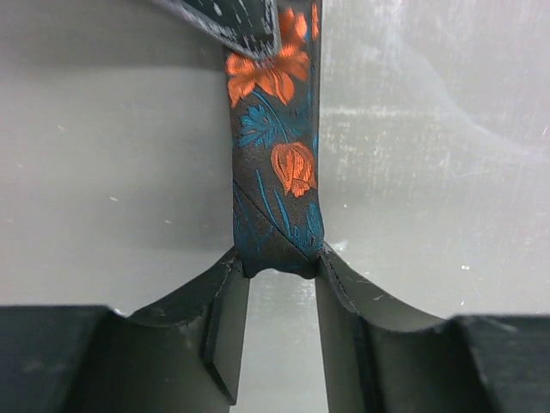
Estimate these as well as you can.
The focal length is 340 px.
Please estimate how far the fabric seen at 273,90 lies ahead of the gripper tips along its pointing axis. Roughly 3.2 cm.
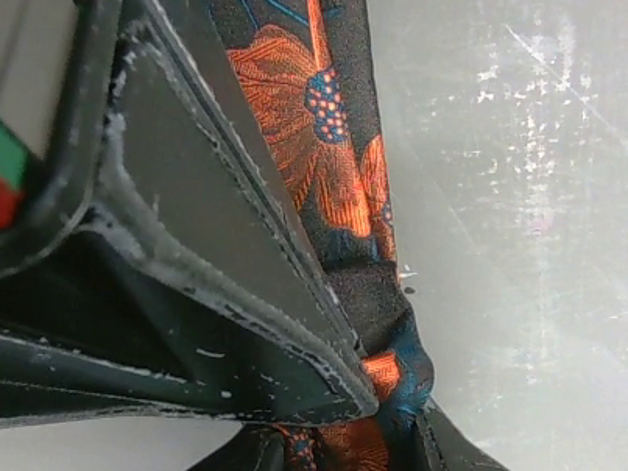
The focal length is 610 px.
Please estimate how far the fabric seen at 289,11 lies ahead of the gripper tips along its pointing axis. Roughly 3.5 cm.
